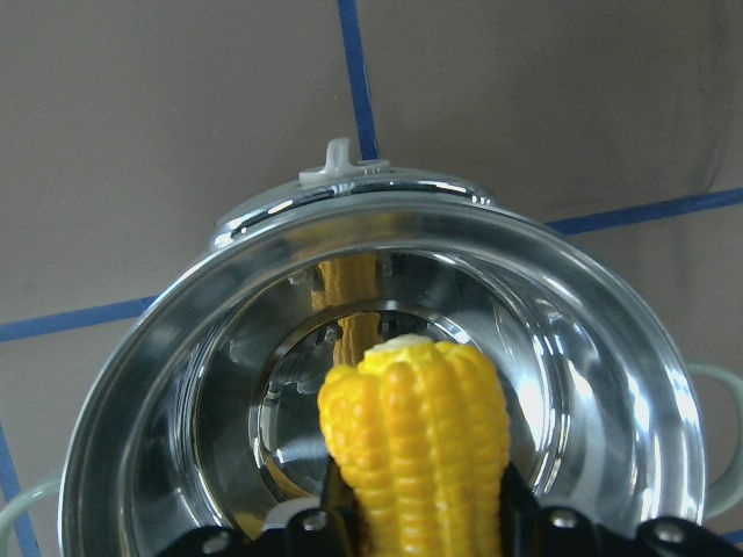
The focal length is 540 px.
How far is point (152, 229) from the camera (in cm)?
30.5
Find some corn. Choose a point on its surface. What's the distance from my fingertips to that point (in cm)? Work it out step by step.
Where the fingertips would meet: at (416, 473), depth: about 16.0 cm
Corn: at (413, 420), depth: about 12.5 cm
Ahead = object depth - fingertip depth = 12.5 - 16.0 = -3.5 cm
Right of the fingertips: about -0.3 cm
Down from the fingertips: about -2.5 cm
Straight-line distance = sqrt(ahead^2 + right^2 + down^2) = sqrt((-3.5)^2 + (-0.3)^2 + (-2.5)^2) = 4.3 cm
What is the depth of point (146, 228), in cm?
30.5
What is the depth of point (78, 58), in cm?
28.7
